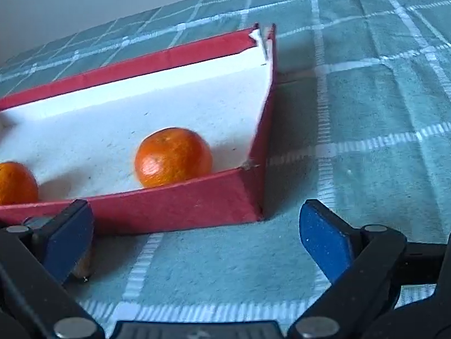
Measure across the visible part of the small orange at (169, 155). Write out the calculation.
Real size ≈ 4.4 cm
Edge pixels: (134, 163), (209, 147)
Size in pixels = √((209 - 134)² + (163 - 147)²) = 77 px
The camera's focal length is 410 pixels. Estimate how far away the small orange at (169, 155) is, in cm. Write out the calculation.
Depth = focal length · real size / size in pixels = 410 · 4.4 / 77 = 23.4 cm
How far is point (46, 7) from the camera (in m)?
0.947
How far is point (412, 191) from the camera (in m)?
0.179
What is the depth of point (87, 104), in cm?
40.5
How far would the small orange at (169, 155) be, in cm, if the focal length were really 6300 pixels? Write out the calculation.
Depth = focal length · real size / size in pixels = 6300 · 4.4 / 77 = 360.0 cm
